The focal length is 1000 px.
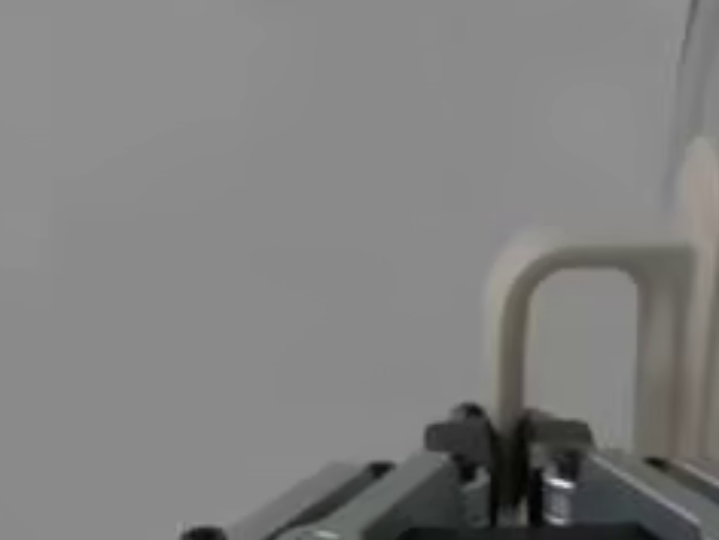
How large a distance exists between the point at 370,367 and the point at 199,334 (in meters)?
0.103

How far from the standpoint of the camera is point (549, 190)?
0.529m

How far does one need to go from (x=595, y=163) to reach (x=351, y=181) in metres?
0.133

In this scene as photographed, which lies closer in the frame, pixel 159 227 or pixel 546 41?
pixel 546 41

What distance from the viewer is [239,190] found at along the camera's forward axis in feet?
1.871

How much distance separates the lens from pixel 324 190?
0.559 metres

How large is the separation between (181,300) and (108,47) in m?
0.149

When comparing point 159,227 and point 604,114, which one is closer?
point 604,114

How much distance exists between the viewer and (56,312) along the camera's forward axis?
2.024ft

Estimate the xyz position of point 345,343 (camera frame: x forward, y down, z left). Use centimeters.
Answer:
(58.0, 4.1, 0.6)

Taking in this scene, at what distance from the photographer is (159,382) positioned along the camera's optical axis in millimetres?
614

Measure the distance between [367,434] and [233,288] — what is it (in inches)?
4.51

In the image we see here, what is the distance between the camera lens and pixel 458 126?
1.744ft

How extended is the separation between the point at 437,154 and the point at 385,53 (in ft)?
0.199

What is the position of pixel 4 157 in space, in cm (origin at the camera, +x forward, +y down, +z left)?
(59.7, -6.6, 20.4)

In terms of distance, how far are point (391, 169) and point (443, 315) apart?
87mm

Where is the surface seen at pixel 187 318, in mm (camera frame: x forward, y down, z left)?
(599, 27, 98)

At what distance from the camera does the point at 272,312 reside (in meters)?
0.585

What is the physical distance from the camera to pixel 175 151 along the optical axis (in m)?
0.573

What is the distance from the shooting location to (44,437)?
642 mm
